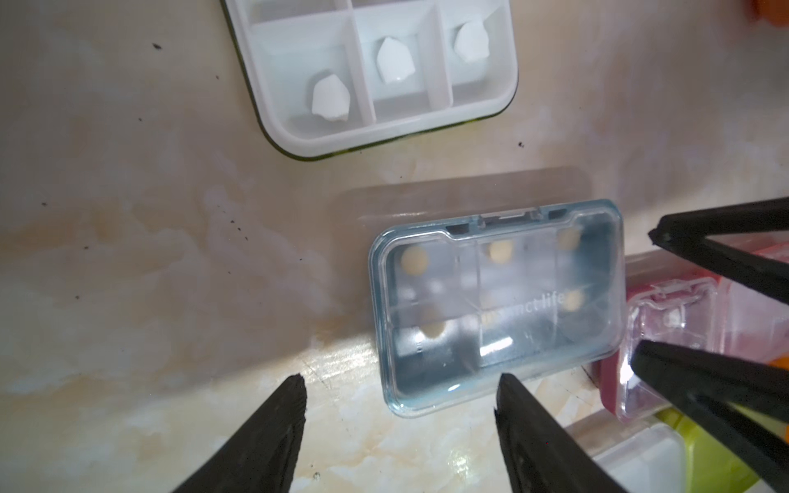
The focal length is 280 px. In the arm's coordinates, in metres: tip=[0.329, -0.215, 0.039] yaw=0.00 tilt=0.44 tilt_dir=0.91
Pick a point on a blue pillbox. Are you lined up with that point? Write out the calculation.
Blue pillbox: pixel (495, 299)
Spot straight below the gripper: (388, 379)
Gap right in the picture ≈ 0.051 m
Gap up in the picture ≈ 0.023 m
Picture right, in the arm's axes = (cos(yaw), sin(yaw)) = (cos(0.00), sin(0.00)) = (1.000, 0.000)
Picture up, in the arm's axes = (-sin(yaw), cos(yaw)) = (0.000, 1.000)
Move = gap right × picture right + gap up × picture up = 0.051 × (1.000, 0.000) + 0.023 × (0.000, 1.000) = (0.051, 0.023) m
New position = tip + move = (0.329, -0.215) + (0.051, 0.023) = (0.380, -0.192) m
Distance to move = √(0.051² + 0.023²) = 0.056 m
Lined up (within 0.02 m)? 0.056 ≥ 0.02, so no
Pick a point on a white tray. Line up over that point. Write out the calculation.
White tray: pixel (375, 72)
Spot straight below the gripper: (388, 379)
Gap right in the picture ≈ -0.001 m
Gap up in the picture ≈ 0.107 m
Picture right, in the arm's axes = (cos(yaw), sin(yaw)) = (cos(0.00), sin(0.00)) = (1.000, 0.000)
Picture up, in the arm's axes = (-sin(yaw), cos(yaw)) = (0.000, 1.000)
Move = gap right × picture right + gap up × picture up = -0.001 × (1.000, 0.000) + 0.107 × (0.000, 1.000) = (-0.001, 0.107) m
New position = tip + move = (0.329, -0.215) + (-0.001, 0.107) = (0.328, -0.108) m
Distance to move = √((-0.001)² + 0.107²) = 0.107 m
Lined up before the move (within 0.02 m)? 0.107 ≥ 0.02, so no
